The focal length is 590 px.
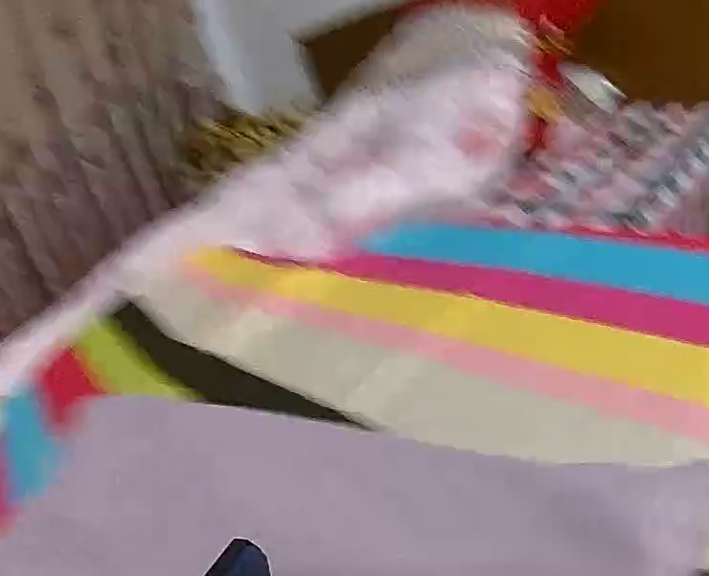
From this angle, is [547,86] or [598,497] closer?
[598,497]

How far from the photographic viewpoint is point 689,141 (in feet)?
3.583

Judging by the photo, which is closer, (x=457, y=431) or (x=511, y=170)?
(x=457, y=431)

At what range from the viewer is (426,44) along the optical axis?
1.397 metres

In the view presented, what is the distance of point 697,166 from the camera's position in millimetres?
990

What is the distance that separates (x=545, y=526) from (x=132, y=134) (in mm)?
2392

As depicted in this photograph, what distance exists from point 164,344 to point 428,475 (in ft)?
1.291

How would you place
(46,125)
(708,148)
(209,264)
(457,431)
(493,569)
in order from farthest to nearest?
1. (46,125)
2. (708,148)
3. (209,264)
4. (457,431)
5. (493,569)

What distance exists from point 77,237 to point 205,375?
6.435ft

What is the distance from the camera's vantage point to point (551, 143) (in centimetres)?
123.4

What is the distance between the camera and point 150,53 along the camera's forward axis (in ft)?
7.366

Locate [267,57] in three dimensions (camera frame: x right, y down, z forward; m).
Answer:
(-0.410, -0.982, 2.412)

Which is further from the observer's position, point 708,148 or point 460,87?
point 460,87

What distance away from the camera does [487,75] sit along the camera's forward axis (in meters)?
1.182

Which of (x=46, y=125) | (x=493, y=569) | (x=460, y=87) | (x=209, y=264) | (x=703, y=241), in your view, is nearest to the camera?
(x=493, y=569)

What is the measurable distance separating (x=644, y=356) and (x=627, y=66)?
1324mm

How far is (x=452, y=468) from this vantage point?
23.3cm

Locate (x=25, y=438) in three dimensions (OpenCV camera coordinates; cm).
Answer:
(-33.9, 12.9, 52.1)

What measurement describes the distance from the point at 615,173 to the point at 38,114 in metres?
2.008

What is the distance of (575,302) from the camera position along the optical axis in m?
0.367

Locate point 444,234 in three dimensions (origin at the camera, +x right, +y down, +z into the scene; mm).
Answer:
(82, -50, 551)

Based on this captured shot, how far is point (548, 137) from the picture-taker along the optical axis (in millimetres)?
1226

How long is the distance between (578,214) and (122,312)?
708 mm
